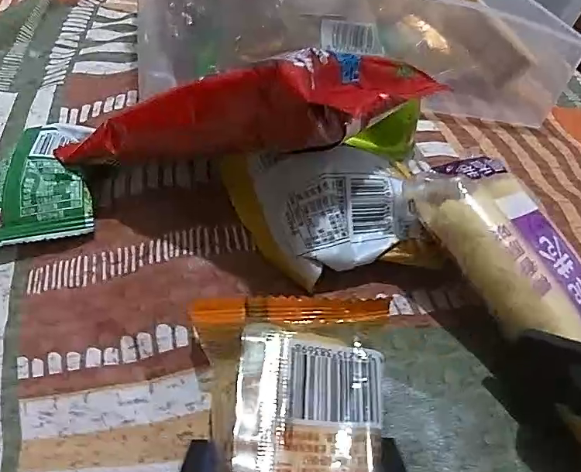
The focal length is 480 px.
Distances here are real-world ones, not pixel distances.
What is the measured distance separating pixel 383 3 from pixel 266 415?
0.631 feet

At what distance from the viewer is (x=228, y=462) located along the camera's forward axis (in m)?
0.096

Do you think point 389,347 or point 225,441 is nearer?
point 225,441

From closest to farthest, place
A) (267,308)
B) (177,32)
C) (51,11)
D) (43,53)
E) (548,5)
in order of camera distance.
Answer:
(267,308) → (177,32) → (43,53) → (51,11) → (548,5)

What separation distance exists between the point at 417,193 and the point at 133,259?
0.098 metres

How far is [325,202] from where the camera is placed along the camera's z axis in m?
0.155

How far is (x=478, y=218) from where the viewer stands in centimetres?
12.8

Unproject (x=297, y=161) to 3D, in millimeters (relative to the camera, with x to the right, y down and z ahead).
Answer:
(2, -25, 159)

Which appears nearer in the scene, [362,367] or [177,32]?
[362,367]

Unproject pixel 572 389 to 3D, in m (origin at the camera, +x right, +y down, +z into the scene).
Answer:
(0.070, 0.035, 0.098)

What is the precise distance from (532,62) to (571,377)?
21.8cm

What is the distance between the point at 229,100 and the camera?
12.6 cm

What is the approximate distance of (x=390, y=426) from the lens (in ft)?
0.403

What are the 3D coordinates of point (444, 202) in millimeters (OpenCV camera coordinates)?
(45, -11, 134)

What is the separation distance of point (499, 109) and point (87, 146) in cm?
23.6

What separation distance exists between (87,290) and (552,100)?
0.294 meters

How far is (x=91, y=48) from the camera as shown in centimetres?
27.6

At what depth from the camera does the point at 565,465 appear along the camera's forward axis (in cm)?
12.0

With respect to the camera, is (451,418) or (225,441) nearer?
(225,441)

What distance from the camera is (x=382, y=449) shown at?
10.2 cm

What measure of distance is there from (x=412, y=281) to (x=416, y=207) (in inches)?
1.18

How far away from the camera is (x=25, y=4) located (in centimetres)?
28.3

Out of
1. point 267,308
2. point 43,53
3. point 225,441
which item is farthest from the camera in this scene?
point 43,53
